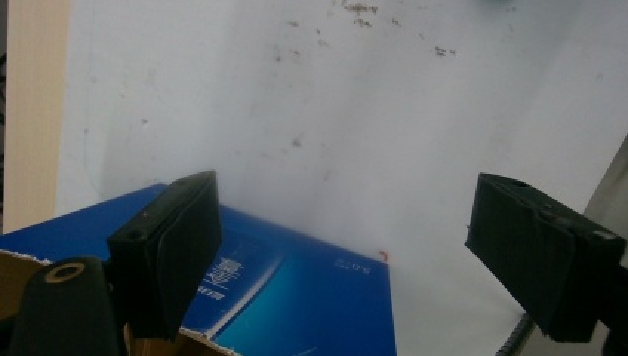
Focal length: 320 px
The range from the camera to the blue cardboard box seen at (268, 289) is 22 cm.
